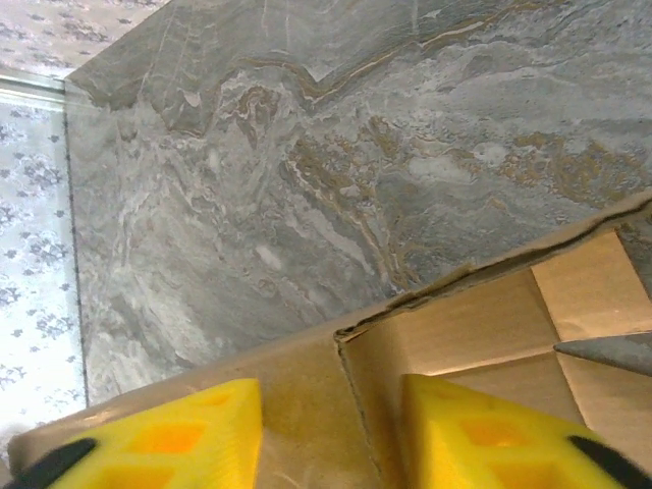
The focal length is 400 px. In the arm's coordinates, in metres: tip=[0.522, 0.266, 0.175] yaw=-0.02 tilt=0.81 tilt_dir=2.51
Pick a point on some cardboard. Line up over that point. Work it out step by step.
Cardboard: pixel (483, 328)
Going straight down, the gripper lands at: (331, 395)
Error right in the image ≈ -0.013 m (measured parallel to the ground, though from here the point appears right of the landing spot)
Error up in the image ≈ -0.010 m (measured parallel to the ground, though from here the point appears above the landing spot)
Image right, in the arm's axes = (cos(yaw), sin(yaw)) = (cos(-0.02), sin(-0.02)) = (1.000, -0.020)
Image up, in the arm's axes = (-sin(yaw), cos(yaw)) = (0.020, 1.000)
Move = error right × image right + error up × image up = -0.013 × (1.000, -0.020) + (-0.010) × (0.020, 1.000) = (-0.013, -0.010) m
Target = tip + move = (0.522, 0.266) + (-0.013, -0.010) = (0.509, 0.256) m
Length of the move = √((-0.013)² + (-0.010)²) = 0.016 m
Lined up before the move (within 0.02 m)? 0.016 < 0.02, so yes
